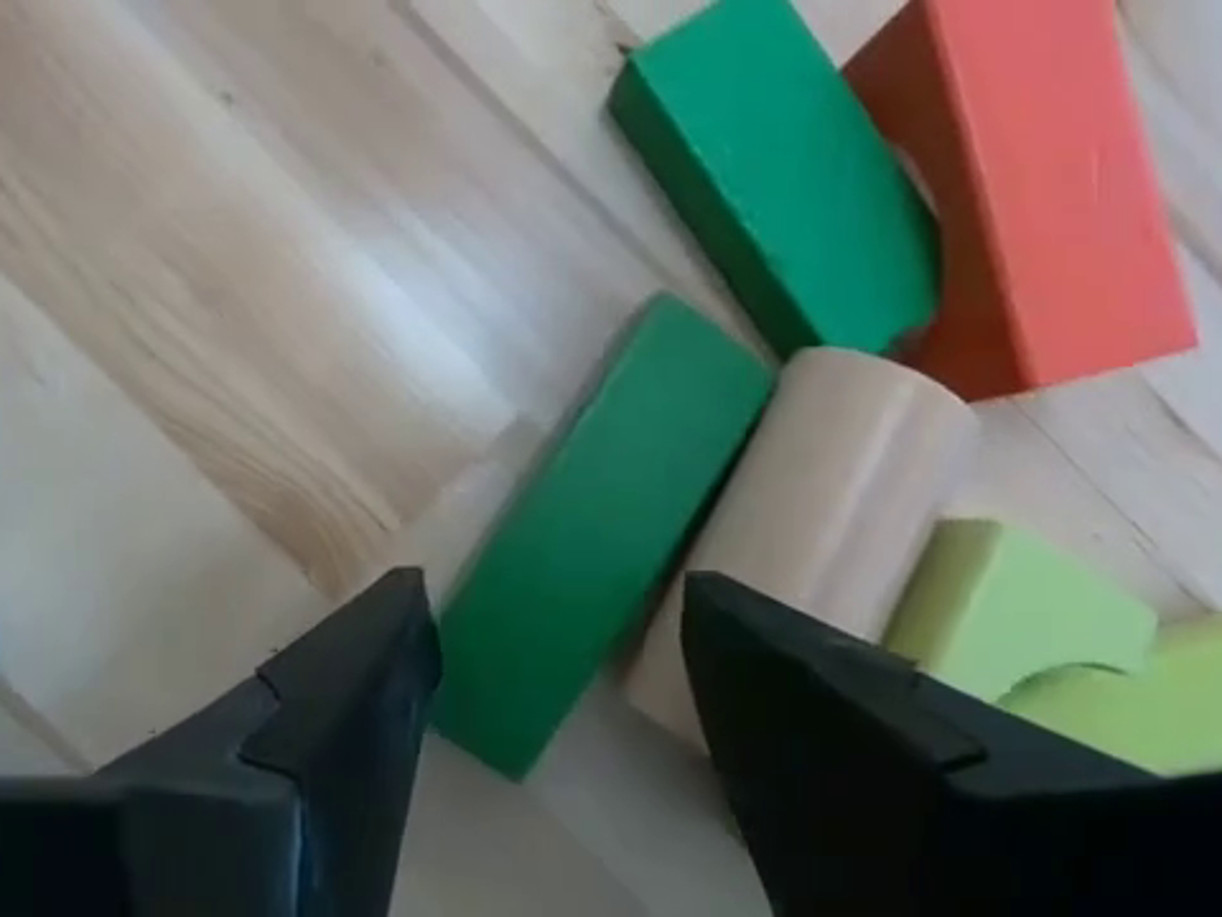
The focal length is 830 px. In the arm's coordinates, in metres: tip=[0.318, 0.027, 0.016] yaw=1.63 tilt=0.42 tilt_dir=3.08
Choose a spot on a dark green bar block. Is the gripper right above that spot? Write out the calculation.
Dark green bar block: pixel (596, 538)
Going straight down, the gripper lands at: (570, 594)
Offset right in the picture ≈ 0.003 m
Offset up in the picture ≈ 0.008 m
Picture right, in the arm's axes = (cos(yaw), sin(yaw)) = (cos(1.63), sin(1.63)) = (-0.059, 0.998)
Picture up, in the arm's axes = (-sin(yaw), cos(yaw)) = (-0.998, -0.059)
Move = offset right · picture right + offset up · picture up = 0.003 · (-0.059, 0.998) + 0.008 · (-0.998, -0.059) = (-0.008, 0.003) m
New position = tip + move = (0.318, 0.027) + (-0.008, 0.003) = (0.310, 0.030) m
Distance to move = √((-0.008)² + 0.003²) = 0.009 m
Lined up (within 0.02 m)? 0.009 < 0.02, so yes
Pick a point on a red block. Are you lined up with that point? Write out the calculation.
Red block: pixel (1017, 179)
Going straight down, the gripper lands at: (570, 594)
Offset right in the picture ≈ 0.058 m
Offset up in the picture ≈ 0.057 m
Picture right, in the arm's axes = (cos(yaw), sin(yaw)) = (cos(1.63), sin(1.63)) = (-0.059, 0.998)
Picture up, in the arm's axes = (-sin(yaw), cos(yaw)) = (-0.998, -0.059)
Move = offset right · picture right + offset up · picture up = 0.058 · (-0.059, 0.998) + 0.057 · (-0.998, -0.059) = (-0.060, 0.055) m
New position = tip + move = (0.318, 0.027) + (-0.060, 0.055) = (0.258, 0.082) m
Distance to move = √((-0.060)² + 0.055²) = 0.081 m
Lined up (within 0.02 m)? 0.081 ≥ 0.02, so no
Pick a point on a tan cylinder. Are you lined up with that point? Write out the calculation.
Tan cylinder: pixel (826, 520)
Going straight down, the gripper lands at: (570, 594)
Offset right in the picture ≈ 0.033 m
Offset up in the picture ≈ 0.010 m
Picture right, in the arm's axes = (cos(yaw), sin(yaw)) = (cos(1.63), sin(1.63)) = (-0.059, 0.998)
Picture up, in the arm's axes = (-sin(yaw), cos(yaw)) = (-0.998, -0.059)
Move = offset right · picture right + offset up · picture up = 0.033 · (-0.059, 0.998) + 0.010 · (-0.998, -0.059) = (-0.012, 0.032) m
New position = tip + move = (0.318, 0.027) + (-0.012, 0.032) = (0.306, 0.059) m
Distance to move = √((-0.012)² + 0.032²) = 0.034 m
Lined up (within 0.02 m)? 0.034 ≥ 0.02, so no
